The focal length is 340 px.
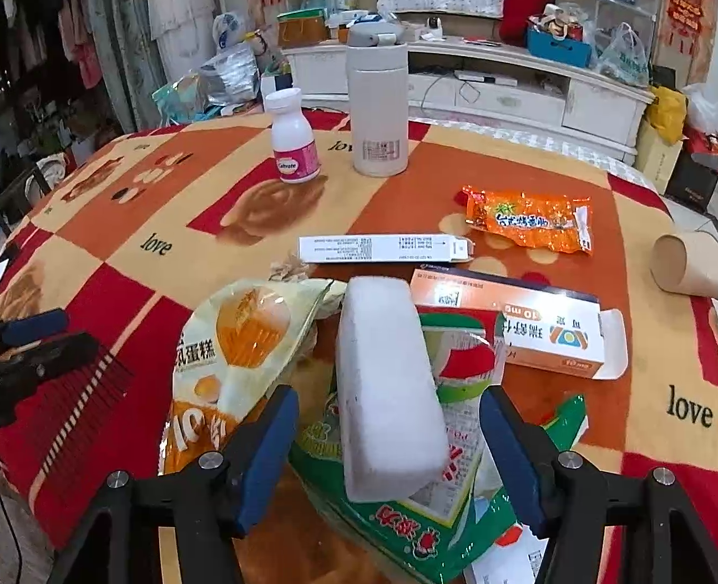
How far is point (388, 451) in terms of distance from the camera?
0.359ft

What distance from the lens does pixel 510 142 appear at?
0.411 meters

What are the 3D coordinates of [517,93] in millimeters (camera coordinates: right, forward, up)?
(729, 1302, 955)

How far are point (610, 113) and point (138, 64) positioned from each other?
2816 millimetres

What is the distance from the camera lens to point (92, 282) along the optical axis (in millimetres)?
309

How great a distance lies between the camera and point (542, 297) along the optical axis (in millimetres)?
205

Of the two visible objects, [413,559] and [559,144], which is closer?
[413,559]

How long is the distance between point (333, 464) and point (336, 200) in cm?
26.7

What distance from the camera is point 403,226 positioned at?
30.5 cm

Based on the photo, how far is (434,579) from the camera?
101mm

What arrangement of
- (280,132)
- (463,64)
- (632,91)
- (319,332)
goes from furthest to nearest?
(463,64)
(632,91)
(280,132)
(319,332)

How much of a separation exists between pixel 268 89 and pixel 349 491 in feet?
7.153

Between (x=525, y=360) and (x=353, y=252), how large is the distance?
136 mm

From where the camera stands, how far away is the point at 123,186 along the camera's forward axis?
0.468m

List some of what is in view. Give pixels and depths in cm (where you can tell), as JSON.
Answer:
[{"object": "orange carton", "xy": [530, 327], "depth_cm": 19.1}, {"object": "capped pill bottle", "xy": [294, 144], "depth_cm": 34.8}, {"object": "white foam block", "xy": [386, 388], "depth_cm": 12.6}, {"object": "green wrapper", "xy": [419, 522], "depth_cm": 11.8}, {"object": "yellow cake bag", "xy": [230, 348]}]

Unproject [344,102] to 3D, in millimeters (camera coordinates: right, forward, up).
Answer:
(-96, 1685, 1044)

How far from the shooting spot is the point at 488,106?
141.3cm

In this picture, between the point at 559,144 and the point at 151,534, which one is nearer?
the point at 151,534
